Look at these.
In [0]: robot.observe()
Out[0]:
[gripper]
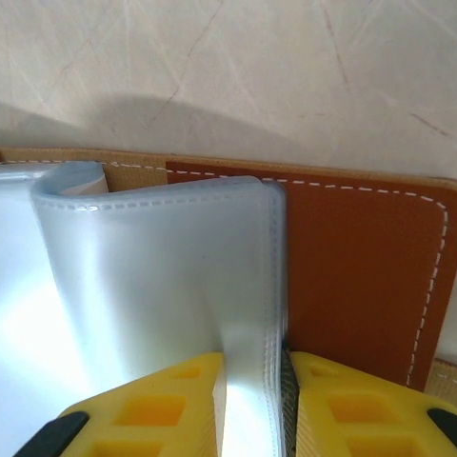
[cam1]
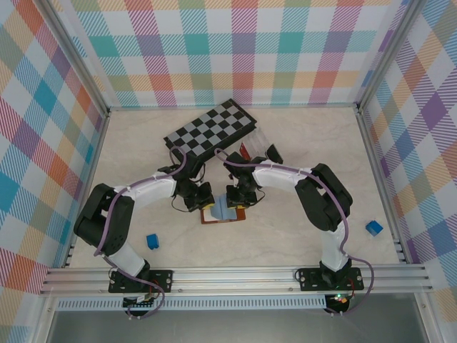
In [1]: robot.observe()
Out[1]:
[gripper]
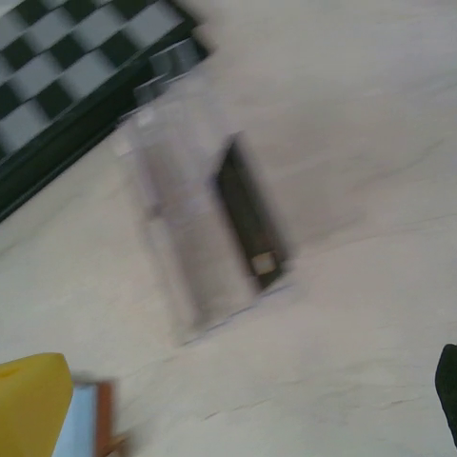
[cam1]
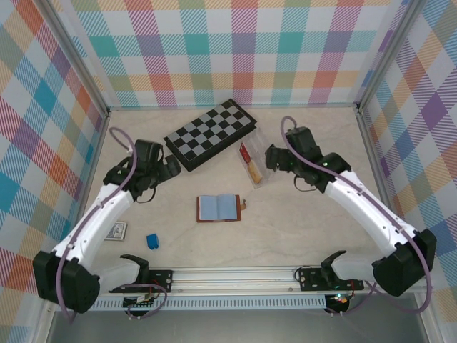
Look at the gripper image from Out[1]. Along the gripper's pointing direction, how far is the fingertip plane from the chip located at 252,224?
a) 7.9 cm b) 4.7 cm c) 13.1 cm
c
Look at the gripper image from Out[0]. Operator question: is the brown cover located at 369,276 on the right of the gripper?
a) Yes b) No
a
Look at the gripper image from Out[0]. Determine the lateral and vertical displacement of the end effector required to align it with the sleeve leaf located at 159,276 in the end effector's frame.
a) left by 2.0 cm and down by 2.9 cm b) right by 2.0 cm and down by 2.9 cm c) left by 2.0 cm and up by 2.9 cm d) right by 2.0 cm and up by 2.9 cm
c
